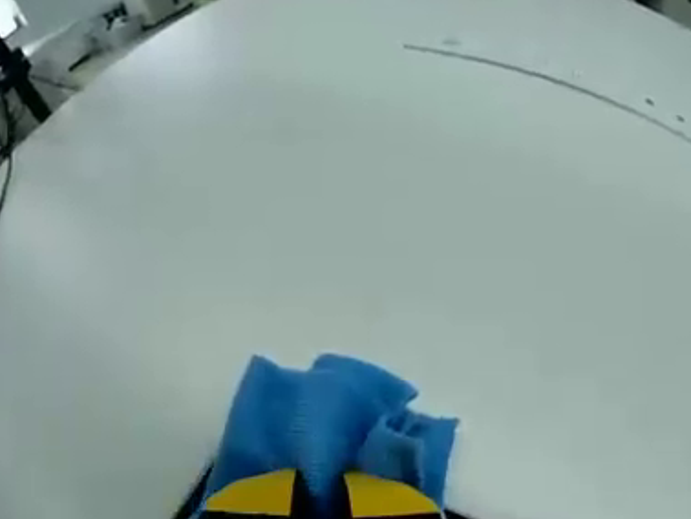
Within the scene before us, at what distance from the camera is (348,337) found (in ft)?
0.527

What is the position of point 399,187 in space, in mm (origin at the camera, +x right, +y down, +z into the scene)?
(30, -40, 210)

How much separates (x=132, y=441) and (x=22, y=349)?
119mm

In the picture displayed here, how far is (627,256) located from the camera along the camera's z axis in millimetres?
167

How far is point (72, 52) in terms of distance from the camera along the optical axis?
10.338 ft

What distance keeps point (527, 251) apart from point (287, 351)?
4.87 inches

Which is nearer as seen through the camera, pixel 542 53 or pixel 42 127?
pixel 542 53

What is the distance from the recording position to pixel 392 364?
151mm

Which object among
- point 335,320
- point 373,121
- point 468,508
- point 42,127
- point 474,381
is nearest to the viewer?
point 468,508

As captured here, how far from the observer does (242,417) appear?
0.122 m

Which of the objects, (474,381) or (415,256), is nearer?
(474,381)

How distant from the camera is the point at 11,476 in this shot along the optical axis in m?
0.126

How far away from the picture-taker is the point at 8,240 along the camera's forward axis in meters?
0.250

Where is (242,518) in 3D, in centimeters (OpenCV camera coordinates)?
(-2.2, 5.6, 6.8)

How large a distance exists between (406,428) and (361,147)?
17.6cm

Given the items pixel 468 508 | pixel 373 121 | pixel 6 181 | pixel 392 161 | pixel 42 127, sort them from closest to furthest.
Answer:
pixel 468 508, pixel 392 161, pixel 373 121, pixel 6 181, pixel 42 127

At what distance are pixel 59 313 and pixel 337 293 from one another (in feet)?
0.569

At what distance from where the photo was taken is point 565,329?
15.0 centimetres

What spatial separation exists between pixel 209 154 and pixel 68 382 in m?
0.178

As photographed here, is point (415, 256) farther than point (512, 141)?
No

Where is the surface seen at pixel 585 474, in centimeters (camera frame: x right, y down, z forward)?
(9.8, 7.9, 11.2)

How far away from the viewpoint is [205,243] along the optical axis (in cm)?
20.4

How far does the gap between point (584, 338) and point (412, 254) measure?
9.0 centimetres
